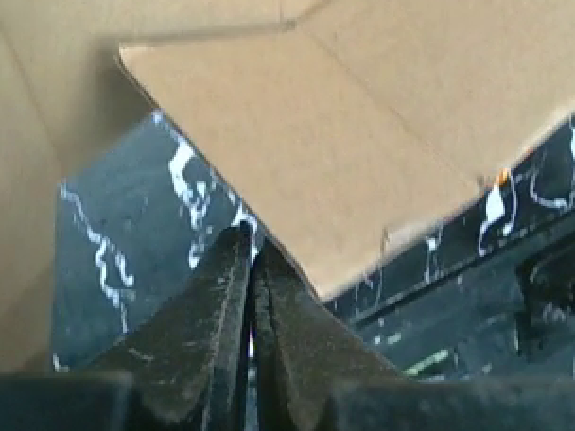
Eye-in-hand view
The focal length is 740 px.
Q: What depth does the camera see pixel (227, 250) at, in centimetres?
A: 13.1 centimetres
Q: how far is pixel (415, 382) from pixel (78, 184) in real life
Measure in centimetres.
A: 23.5 centimetres
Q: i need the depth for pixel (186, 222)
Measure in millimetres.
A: 286 millimetres
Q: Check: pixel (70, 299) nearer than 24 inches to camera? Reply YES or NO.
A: YES
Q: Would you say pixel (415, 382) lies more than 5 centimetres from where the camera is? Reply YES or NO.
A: NO
